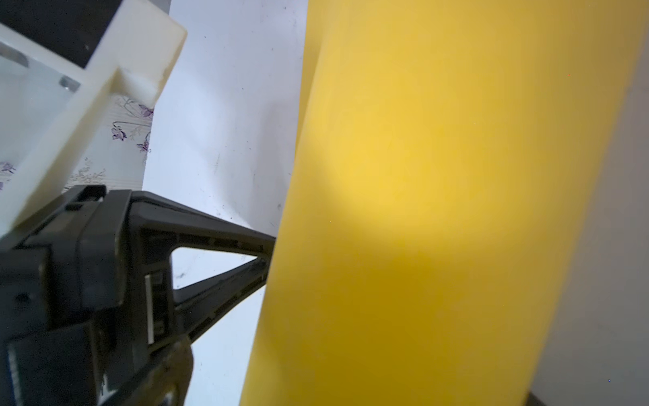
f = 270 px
Behind the surface at (x=275, y=20), at a greater camera distance, sits the surface at (x=216, y=183), by 4 cm.
Behind the surface at (x=636, y=170), at a greater camera distance, sits the surface at (x=109, y=233), by 2 cm.
The surface at (x=520, y=391) has a depth from the camera of 7 cm.
Taking depth into account, the surface at (x=109, y=233) and the surface at (x=526, y=388) are 13 cm apart.
A straight line from the surface at (x=636, y=170) to the surface at (x=275, y=20) would be 18 cm long.
The distance from the camera to the surface at (x=500, y=378) is 7 cm.
The real-world distance between the surface at (x=216, y=183) and the surface at (x=520, y=391) is approximately 20 cm.
The distance from the camera to the surface at (x=526, y=388) is 7 cm.
